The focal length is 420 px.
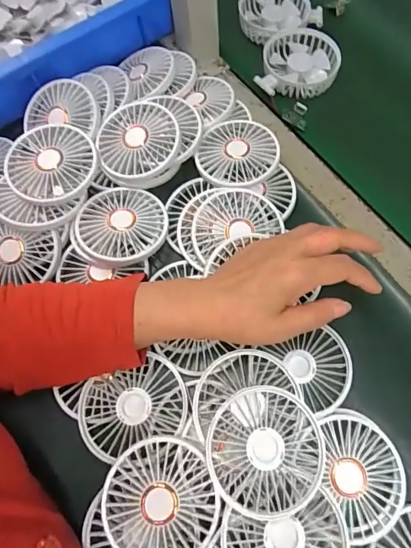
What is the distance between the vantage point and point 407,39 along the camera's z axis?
56.0 cm

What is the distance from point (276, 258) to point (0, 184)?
0.966ft

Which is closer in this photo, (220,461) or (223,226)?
(220,461)

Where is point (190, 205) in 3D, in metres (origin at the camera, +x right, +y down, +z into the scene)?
(-0.013, -0.072, 0.423)

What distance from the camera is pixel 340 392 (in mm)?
378

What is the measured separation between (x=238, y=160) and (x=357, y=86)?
260 millimetres

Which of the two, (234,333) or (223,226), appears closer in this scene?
(234,333)

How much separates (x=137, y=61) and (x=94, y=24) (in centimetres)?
6.8

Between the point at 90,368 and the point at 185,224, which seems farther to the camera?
the point at 185,224

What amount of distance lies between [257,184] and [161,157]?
102 mm

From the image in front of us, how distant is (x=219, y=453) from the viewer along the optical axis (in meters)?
0.344

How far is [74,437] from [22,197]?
0.235 meters

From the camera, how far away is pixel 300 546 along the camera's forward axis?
0.320 metres

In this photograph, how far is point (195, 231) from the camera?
1.348ft

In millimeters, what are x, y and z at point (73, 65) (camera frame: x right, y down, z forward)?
(-146, -238, 466)

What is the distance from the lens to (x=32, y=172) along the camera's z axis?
16.42 inches

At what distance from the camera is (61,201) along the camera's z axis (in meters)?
0.416

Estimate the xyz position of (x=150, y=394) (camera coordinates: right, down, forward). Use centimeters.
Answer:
(-4.5, 10.0, 38.2)

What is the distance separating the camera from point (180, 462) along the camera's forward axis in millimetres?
349

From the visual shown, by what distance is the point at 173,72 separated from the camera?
47.9cm

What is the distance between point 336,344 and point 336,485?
0.369ft
